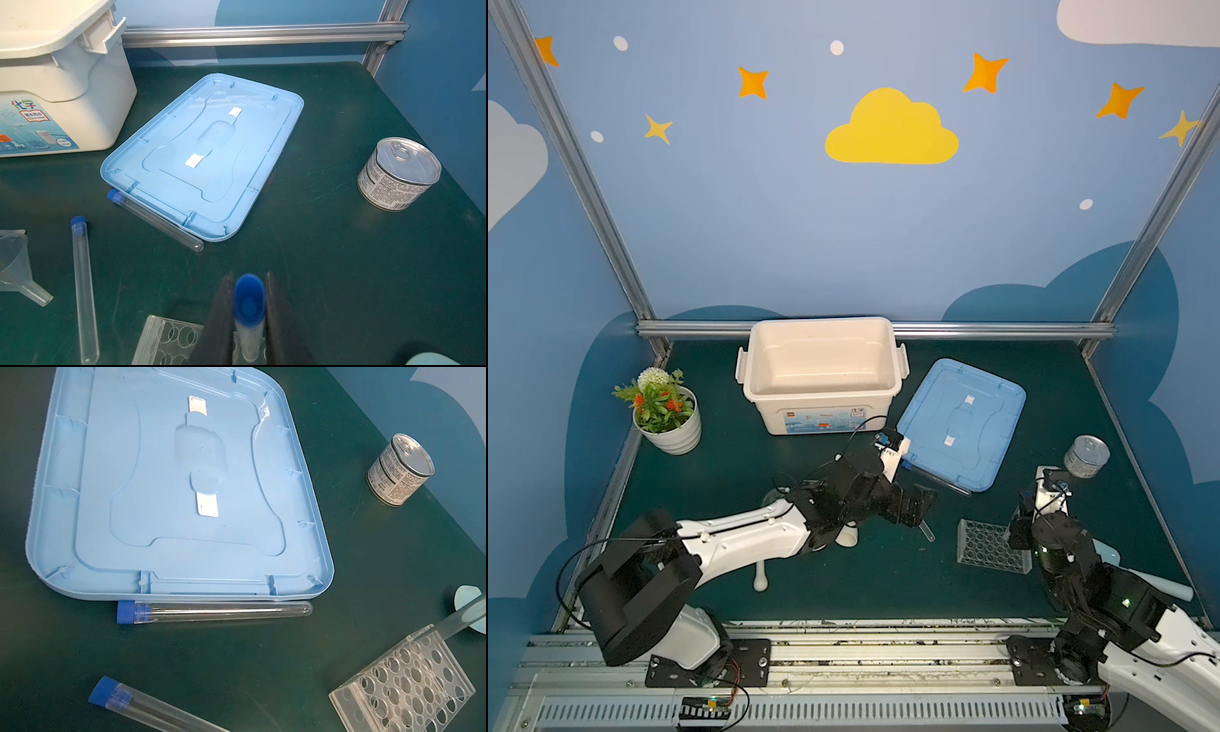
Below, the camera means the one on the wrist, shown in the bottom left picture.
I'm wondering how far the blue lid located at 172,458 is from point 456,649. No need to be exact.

38cm

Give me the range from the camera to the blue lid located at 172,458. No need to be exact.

31cm

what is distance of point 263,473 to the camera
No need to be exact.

35cm

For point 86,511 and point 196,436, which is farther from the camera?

point 196,436

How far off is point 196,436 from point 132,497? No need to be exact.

11cm

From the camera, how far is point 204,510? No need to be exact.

29cm

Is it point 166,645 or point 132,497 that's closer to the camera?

point 166,645

